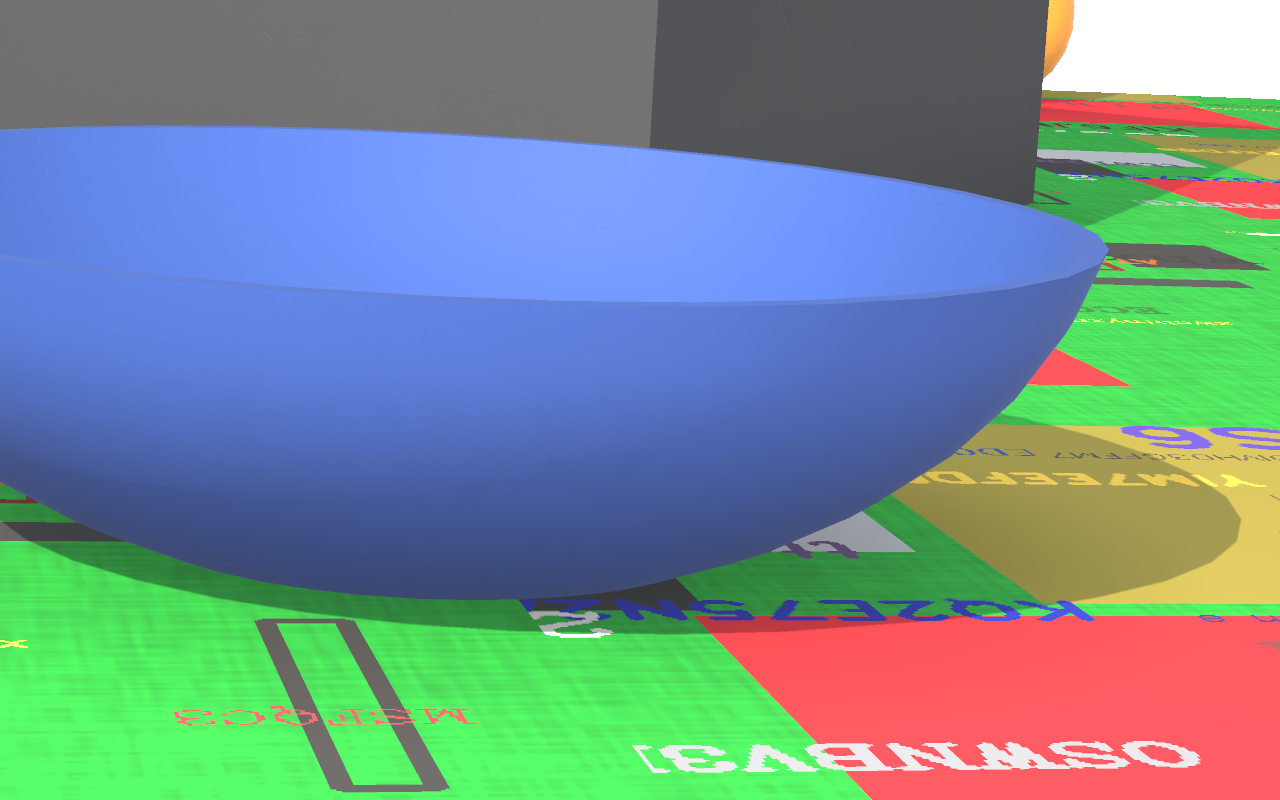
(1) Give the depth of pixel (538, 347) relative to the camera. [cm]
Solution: 36.8
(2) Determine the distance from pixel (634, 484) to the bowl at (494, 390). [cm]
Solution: 2.5
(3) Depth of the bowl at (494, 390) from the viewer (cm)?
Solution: 37.1
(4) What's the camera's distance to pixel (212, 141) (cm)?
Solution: 52.8
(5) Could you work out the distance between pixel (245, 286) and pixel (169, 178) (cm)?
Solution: 16.3
